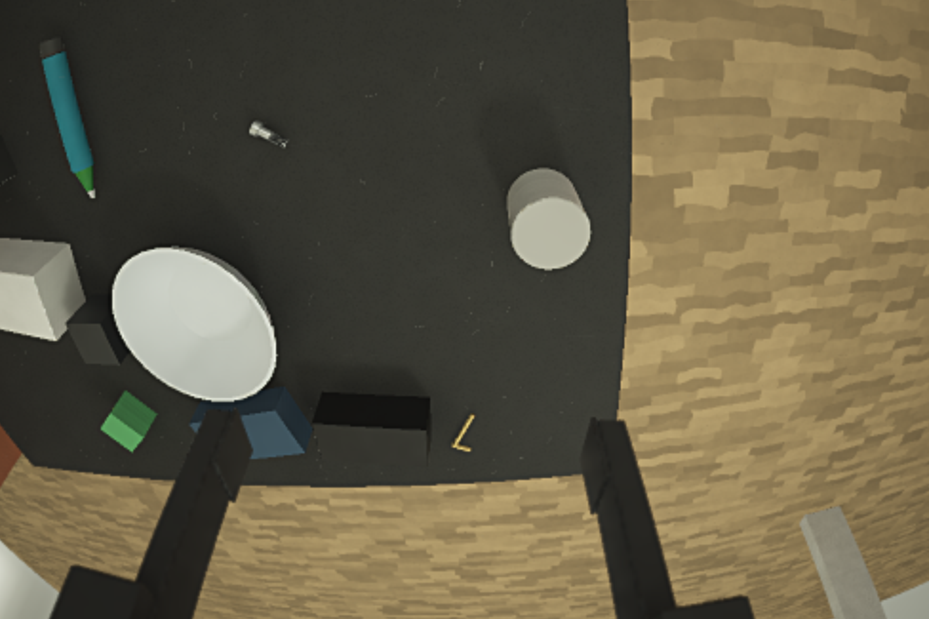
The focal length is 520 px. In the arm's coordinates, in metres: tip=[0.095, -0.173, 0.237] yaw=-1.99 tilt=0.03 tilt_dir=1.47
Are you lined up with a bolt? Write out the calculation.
Bolt: pixel (267, 134)
Spot straight below the gripper: (450, 162)
Error right in the image ~ -0.105 m
Error up in the image ~ 0.021 m
Image right, in the arm's axes = (cos(yaw), sin(yaw)) = (cos(-1.99), sin(-1.99)) = (-0.407, -0.913)
Image up, in the arm's axes = (-sin(yaw), cos(yaw)) = (0.913, -0.407)
Move = error right * image right + error up * image up = -0.105 * (-0.407, -0.913) + 0.021 * (0.913, -0.407) = (0.062, 0.087) m
Goal = tip + move = (0.095, -0.173) + (0.062, 0.087) = (0.157, -0.086) m
Distance to move = sqrt(0.062**2 + 0.087**2) = 0.107 m
Lined up (within 0.02 m)? 0.107 >= 0.02, so no
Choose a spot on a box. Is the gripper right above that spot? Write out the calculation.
Box: pixel (374, 429)
Spot straight below the gripper: (450, 162)
Error right in the image ~ -0.053 m
Error up in the image ~ -0.186 m
Image right, in the arm's axes = (cos(yaw), sin(yaw)) = (cos(-1.99), sin(-1.99)) = (-0.407, -0.913)
Image up, in the arm's axes = (-sin(yaw), cos(yaw)) = (0.913, -0.407)
Move = error right * image right + error up * image up = -0.053 * (-0.407, -0.913) + (-0.186) * (0.913, -0.407) = (-0.148, 0.124) m
Goal = tip + move = (0.095, -0.173) + (-0.148, 0.124) = (-0.053, -0.049) m
Distance to move = sqrt((-0.148)**2 + 0.124**2) = 0.193 m
Lined up (within 0.02 m)? 0.193 >= 0.02, so no
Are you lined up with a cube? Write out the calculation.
Cube: pixel (98, 332)
Spot straight below the gripper: (450, 162)
Error right in the image ~ -0.261 m
Error up in the image ~ -0.104 m
Image right, in the arm's axes = (cos(yaw), sin(yaw)) = (cos(-1.99), sin(-1.99)) = (-0.407, -0.913)
Image up, in the arm's axes = (-sin(yaw), cos(yaw)) = (0.913, -0.407)
Move = error right * image right + error up * image up = -0.261 * (-0.407, -0.913) + (-0.104) * (0.913, -0.407) = (0.011, 0.281) m
Goal = tip + move = (0.095, -0.173) + (0.011, 0.281) = (0.106, 0.108) m
Distance to move = sqrt(0.011**2 + 0.281**2) = 0.281 m
Lined up (within 0.02 m)? 0.281 >= 0.02, so no
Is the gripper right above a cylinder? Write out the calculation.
Cylinder: pixel (547, 219)
Spot straight below the gripper: (450, 162)
Error right in the image ~ 0.052 m
Error up in the image ~ -0.013 m
Image right, in the arm's axes = (cos(yaw), sin(yaw)) = (cos(-1.99), sin(-1.99)) = (-0.407, -0.913)
Image up, in the arm's axes = (-sin(yaw), cos(yaw)) = (0.913, -0.407)
Move = error right * image right + error up * image up = 0.052 * (-0.407, -0.913) + (-0.013) * (0.913, -0.407) = (-0.033, -0.042) m
Goal = tip + move = (0.095, -0.173) + (-0.033, -0.042) = (0.062, -0.215) m
Distance to move = sqrt((-0.033)**2 + (-0.042)**2) = 0.053 m
Lined up (within 0.02 m)? 0.053 >= 0.02, so no
